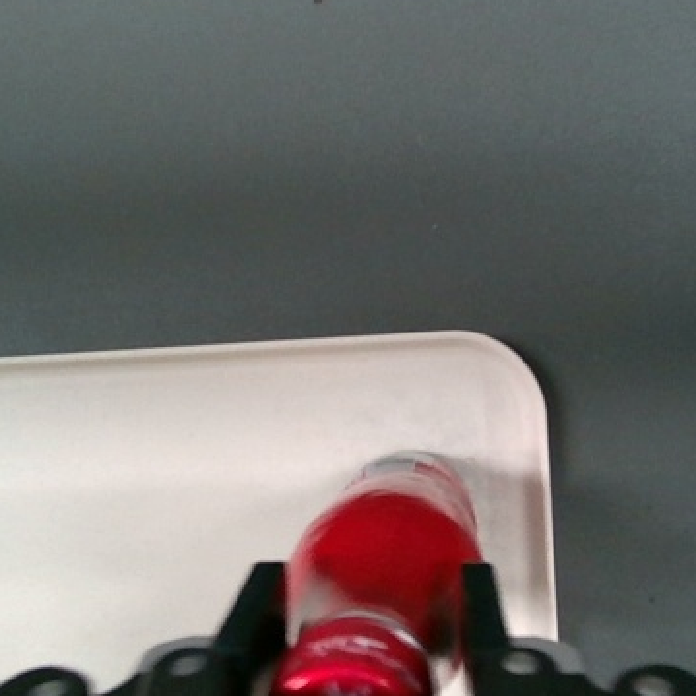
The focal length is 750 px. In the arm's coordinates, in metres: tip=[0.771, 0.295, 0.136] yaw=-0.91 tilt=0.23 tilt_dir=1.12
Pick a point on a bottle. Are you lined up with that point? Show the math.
Bottle: at (371, 609)
Going straight down, the gripper lands at: (361, 604)
Error right in the picture ≈ 0.006 m
Error up in the picture ≈ 0.006 m
Picture right, in the arm's axes = (cos(yaw), sin(yaw)) = (cos(-0.91), sin(-0.91)) = (0.614, -0.790)
Picture up, in the arm's axes = (-sin(yaw), cos(yaw)) = (0.790, 0.614)
Move = error right × picture right + error up × picture up = 0.006 × (0.614, -0.790) + 0.006 × (0.790, 0.614) = (0.008, -0.001) m
Goal = tip + move = (0.771, 0.295) + (0.008, -0.001) = (0.779, 0.294) m
Distance to move = √(0.008² + (-0.001)²) = 0.008 m
Lined up (within 0.02 m)? 0.008 < 0.02, so yes
